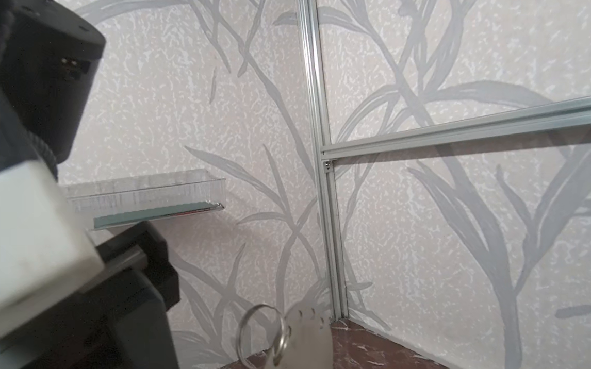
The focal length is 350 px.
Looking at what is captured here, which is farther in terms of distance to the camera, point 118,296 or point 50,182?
point 118,296

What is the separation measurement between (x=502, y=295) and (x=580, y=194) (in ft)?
0.588

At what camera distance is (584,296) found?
519mm

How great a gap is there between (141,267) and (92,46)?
89 mm

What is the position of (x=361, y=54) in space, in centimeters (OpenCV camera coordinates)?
(12.5, -24.3, 78.2)

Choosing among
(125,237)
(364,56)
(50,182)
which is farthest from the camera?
(364,56)

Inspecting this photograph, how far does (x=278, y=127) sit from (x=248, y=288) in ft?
1.197

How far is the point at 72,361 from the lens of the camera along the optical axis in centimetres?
10.7

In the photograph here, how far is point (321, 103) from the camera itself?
2.893ft

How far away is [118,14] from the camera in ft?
2.184

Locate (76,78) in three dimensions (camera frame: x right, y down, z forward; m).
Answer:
(-0.092, -0.042, 0.138)

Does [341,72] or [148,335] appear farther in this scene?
[341,72]

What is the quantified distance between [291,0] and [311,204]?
44.9 cm

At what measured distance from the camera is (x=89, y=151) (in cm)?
62.7

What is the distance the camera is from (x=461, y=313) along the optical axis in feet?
2.174

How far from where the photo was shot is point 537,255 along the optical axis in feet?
1.836

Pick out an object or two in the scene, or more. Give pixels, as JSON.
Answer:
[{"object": "keyring", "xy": [283, 341]}]

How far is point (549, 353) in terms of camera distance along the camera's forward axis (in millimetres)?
556
